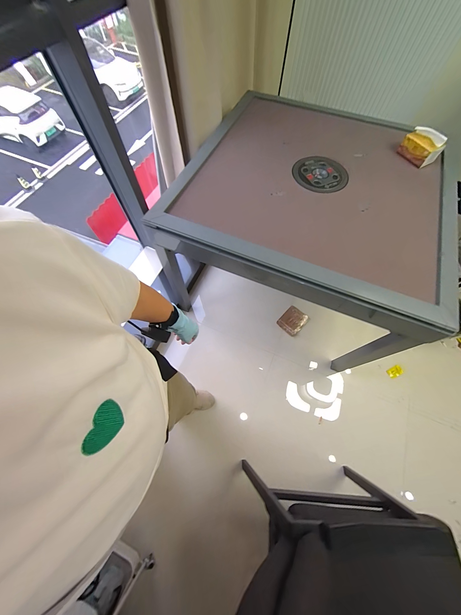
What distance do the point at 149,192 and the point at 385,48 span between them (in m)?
2.12

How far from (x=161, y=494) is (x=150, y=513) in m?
0.09

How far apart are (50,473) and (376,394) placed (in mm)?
1721

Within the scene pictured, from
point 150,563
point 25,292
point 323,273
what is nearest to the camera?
point 25,292

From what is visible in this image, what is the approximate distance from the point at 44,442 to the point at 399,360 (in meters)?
1.75

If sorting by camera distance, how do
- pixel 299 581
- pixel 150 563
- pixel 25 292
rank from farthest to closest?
pixel 150 563 > pixel 299 581 > pixel 25 292

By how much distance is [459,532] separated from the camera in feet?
3.41

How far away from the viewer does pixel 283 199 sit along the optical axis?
35.40 inches

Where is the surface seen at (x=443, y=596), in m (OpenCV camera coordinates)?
(0.832, 1.125, 0.865)

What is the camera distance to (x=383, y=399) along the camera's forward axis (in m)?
1.40

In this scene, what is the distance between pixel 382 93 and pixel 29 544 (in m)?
2.93

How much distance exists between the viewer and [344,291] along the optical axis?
2.270 feet

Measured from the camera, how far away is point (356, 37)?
160.5cm

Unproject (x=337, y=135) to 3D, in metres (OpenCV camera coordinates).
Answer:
(0.505, -0.809, 1.044)

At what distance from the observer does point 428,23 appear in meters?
1.53

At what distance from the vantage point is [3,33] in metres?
0.60

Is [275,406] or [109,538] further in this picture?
[275,406]

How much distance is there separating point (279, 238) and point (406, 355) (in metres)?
1.22

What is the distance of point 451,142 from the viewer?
1.66 m

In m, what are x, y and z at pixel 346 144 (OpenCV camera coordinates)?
(0.537, -0.757, 1.029)

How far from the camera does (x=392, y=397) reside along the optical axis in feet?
4.48

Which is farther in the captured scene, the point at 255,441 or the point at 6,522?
the point at 255,441
